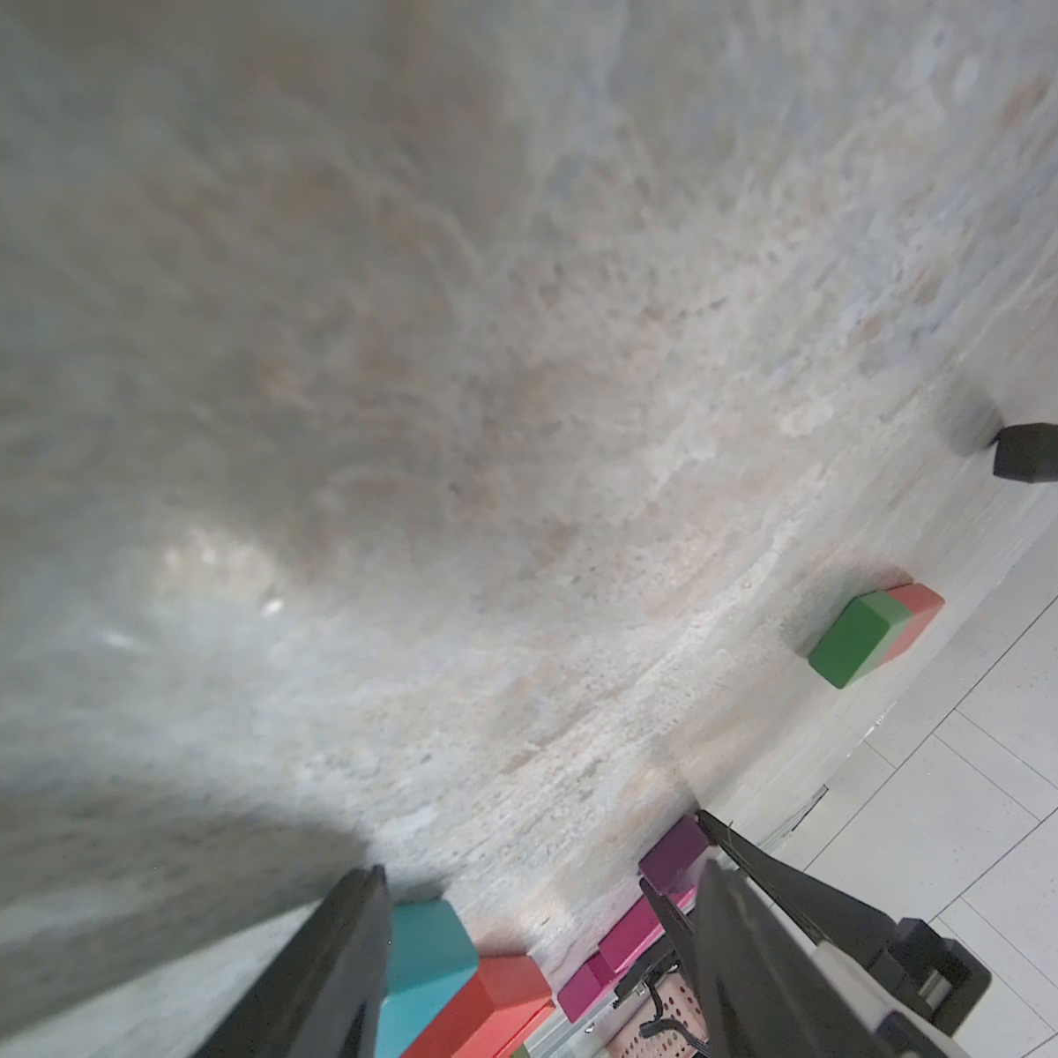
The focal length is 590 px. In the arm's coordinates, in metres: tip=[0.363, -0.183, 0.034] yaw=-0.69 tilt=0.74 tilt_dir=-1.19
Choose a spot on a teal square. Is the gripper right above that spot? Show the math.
Teal square: at (427, 958)
Spot straight below the gripper: (479, 788)
Offset right in the image ≈ -0.020 m
Offset up in the image ≈ -0.021 m
Image right, in the arm's axes = (cos(yaw), sin(yaw)) = (cos(-0.69), sin(-0.69)) = (0.771, -0.637)
Image up, in the arm's axes = (-sin(yaw), cos(yaw)) = (0.637, 0.771)
Move = offset right · image right + offset up · image up = -0.020 · (0.771, -0.637) + (-0.021) · (0.637, 0.771) = (-0.029, -0.003) m
Target = tip + move = (0.363, -0.183) + (-0.029, -0.003) = (0.334, -0.186) m
Length of the move = √((-0.029)² + (-0.003)²) = 0.029 m
Lined up (within 0.02 m)? 0.029 ≥ 0.02, so no
